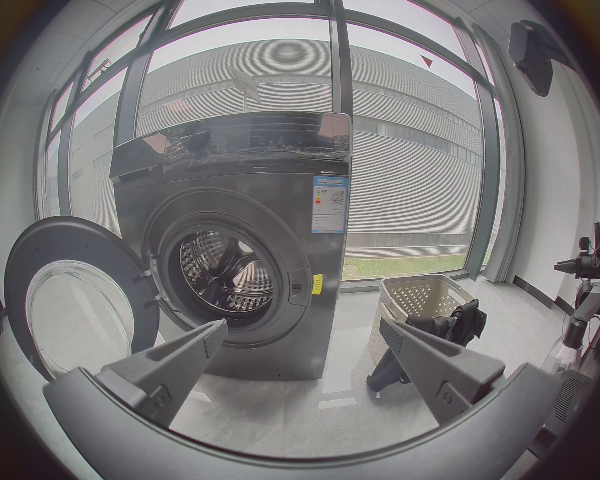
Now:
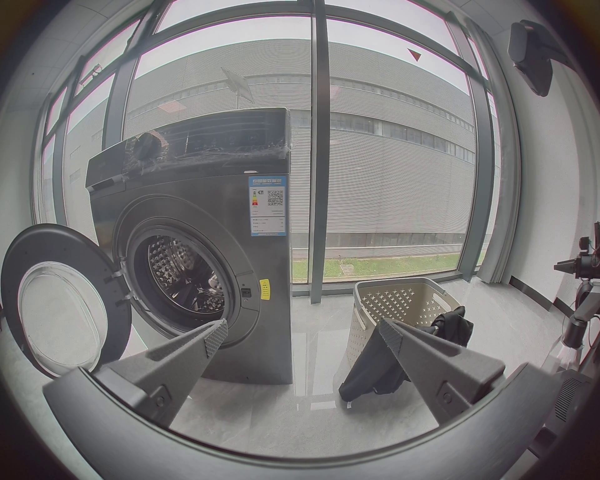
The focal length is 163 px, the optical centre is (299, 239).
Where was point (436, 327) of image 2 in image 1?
[455, 317]
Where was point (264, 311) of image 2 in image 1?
[312, 306]
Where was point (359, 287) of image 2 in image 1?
[384, 283]
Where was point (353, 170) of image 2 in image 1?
[371, 172]
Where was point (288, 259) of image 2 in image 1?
[342, 255]
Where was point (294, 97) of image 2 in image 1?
[316, 99]
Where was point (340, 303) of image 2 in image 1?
[358, 301]
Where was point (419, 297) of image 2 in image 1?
[435, 293]
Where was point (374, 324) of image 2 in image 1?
[404, 316]
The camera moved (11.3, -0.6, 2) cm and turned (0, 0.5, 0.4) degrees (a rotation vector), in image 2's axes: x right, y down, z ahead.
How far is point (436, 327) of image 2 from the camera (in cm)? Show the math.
Same point in image 1: (455, 317)
Lens distortion: too large to triangulate
Estimated depth ≈ 37.6 cm
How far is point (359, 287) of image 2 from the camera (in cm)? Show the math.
Same point in image 1: (384, 283)
Lens distortion: too large to triangulate
Estimated depth ≈ 59.4 cm
